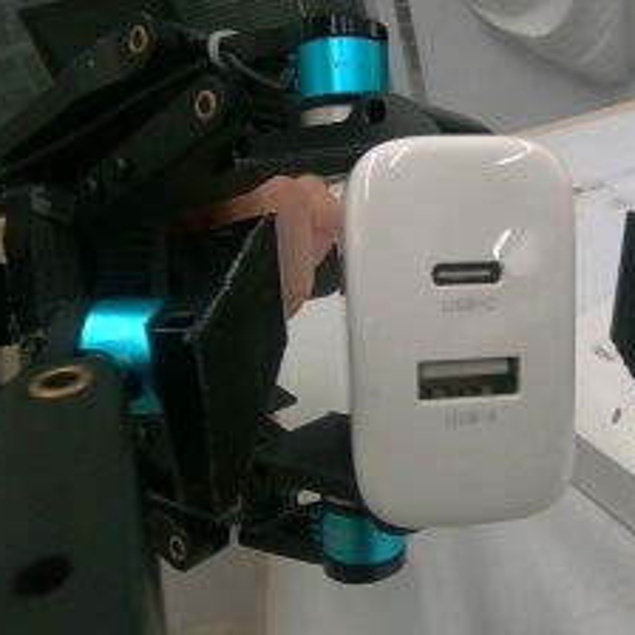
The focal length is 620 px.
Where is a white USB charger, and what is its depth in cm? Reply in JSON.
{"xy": [460, 333], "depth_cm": 7.8}
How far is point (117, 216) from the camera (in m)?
0.129
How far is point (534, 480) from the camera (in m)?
0.084
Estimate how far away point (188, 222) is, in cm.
14.7
